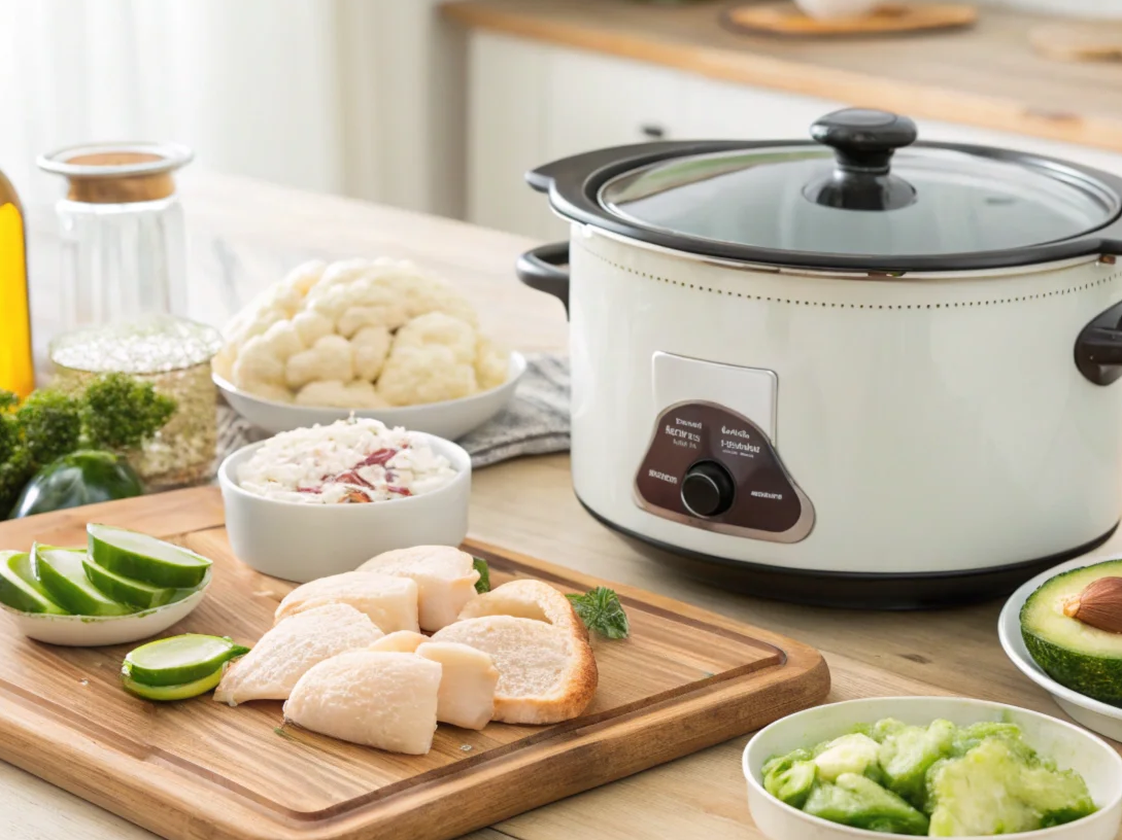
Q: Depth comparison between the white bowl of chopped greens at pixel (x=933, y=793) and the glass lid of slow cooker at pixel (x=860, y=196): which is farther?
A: the glass lid of slow cooker
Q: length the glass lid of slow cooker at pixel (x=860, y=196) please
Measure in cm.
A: 28.0 cm
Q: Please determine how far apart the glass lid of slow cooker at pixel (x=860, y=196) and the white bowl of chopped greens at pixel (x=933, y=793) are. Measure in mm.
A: 408 mm
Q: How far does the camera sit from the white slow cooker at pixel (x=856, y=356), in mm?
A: 1509 mm
